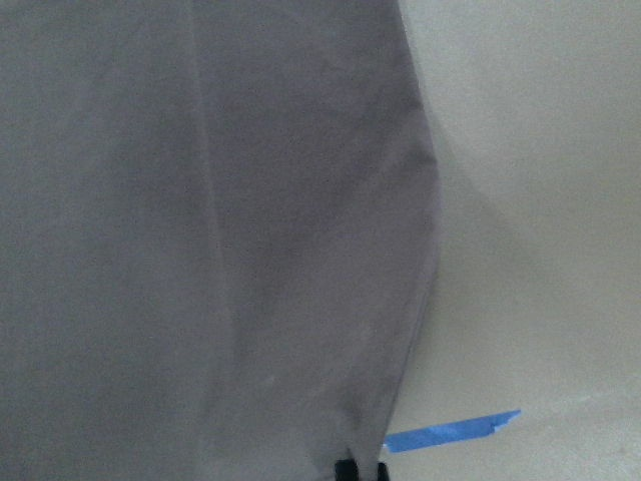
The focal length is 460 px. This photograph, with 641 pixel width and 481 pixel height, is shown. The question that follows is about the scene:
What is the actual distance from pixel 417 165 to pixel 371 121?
0.034 meters

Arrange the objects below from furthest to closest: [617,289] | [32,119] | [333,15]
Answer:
[32,119]
[333,15]
[617,289]

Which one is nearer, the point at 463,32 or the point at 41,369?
the point at 463,32

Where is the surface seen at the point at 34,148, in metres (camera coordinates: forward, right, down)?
(0.286, -0.178, -0.056)

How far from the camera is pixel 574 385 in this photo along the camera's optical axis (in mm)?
231

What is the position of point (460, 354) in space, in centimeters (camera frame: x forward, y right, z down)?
(24.1, 7.2, 6.0)

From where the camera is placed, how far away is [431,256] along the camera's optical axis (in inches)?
9.53

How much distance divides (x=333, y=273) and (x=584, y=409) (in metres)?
0.143

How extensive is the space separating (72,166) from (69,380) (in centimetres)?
13.1

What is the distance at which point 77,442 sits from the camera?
0.931ft

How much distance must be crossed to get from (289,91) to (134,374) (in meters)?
0.188

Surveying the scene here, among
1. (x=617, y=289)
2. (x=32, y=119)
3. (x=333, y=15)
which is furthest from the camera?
(x=32, y=119)

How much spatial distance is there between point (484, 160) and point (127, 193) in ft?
0.663

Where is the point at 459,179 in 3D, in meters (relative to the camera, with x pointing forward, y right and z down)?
(0.240, 0.071, -0.031)

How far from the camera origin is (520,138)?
234mm

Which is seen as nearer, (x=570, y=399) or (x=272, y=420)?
(x=570, y=399)

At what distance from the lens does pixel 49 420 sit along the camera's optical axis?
0.943 feet

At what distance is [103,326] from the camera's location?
10.99 inches

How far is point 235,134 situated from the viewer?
0.261 metres

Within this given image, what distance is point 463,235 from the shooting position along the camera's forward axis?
0.240 meters

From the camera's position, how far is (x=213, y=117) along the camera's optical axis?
26.4 cm

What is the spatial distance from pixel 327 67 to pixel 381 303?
0.130 m
